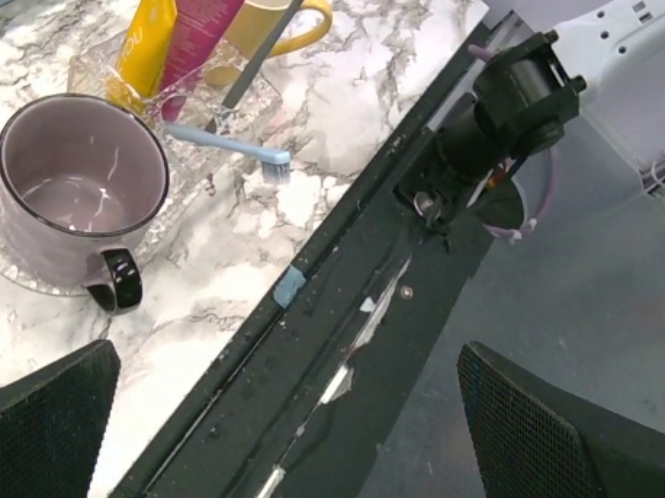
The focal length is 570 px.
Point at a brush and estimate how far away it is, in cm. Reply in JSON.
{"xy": [276, 160], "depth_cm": 29.8}
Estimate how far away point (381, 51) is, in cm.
61.1
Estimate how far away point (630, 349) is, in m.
0.628
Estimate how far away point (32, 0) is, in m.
0.430
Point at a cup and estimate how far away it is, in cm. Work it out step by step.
Position in the image: (83, 170)
Edge pixels: (54, 283), (99, 99)
Size in pixels = √((99 - 54)² + (283 - 99)²) = 189 px
True size ≈ 11.3 cm
Depth = focal length × true size / size in pixels = 570 × 11.3 / 189 = 34.1 cm
